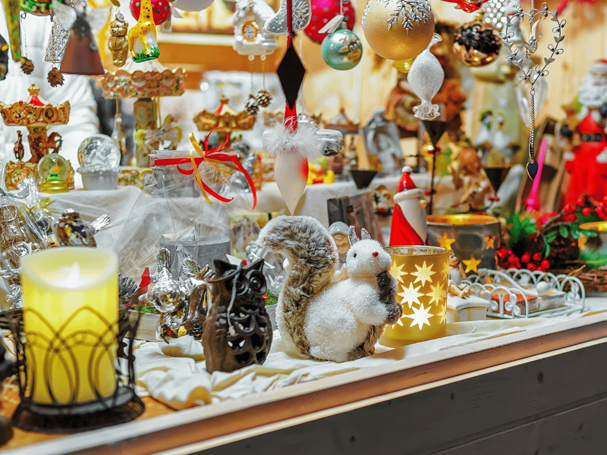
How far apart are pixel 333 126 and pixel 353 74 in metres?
0.63

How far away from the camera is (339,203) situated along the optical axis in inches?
53.4

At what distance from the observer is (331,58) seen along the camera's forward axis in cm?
122

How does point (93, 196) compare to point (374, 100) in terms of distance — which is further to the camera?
point (374, 100)

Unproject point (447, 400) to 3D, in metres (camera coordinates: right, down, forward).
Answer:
(0.21, 0.25, 0.84)

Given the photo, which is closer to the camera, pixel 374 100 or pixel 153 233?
pixel 153 233

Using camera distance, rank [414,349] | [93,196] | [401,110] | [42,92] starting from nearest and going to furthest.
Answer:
[414,349] < [93,196] < [42,92] < [401,110]

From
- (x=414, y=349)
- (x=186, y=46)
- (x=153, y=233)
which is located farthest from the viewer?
(x=186, y=46)

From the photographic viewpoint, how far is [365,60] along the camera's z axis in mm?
2576

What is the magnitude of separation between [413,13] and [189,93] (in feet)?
6.15

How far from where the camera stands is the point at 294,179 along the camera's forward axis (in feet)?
3.31

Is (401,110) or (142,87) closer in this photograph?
(142,87)

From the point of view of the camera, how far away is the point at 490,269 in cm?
131

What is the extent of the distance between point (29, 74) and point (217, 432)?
109 cm

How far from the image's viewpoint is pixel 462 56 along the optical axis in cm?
157

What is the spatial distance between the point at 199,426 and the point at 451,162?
1.74 m

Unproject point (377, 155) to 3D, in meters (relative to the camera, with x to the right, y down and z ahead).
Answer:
(0.26, -0.26, 2.08)

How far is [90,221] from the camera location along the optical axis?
4.46ft

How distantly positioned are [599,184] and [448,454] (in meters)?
1.69

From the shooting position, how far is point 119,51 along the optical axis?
1.27m

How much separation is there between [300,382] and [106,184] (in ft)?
2.82

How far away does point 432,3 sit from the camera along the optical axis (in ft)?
7.72

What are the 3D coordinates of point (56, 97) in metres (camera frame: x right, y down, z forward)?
(-0.81, -0.43, 1.92)
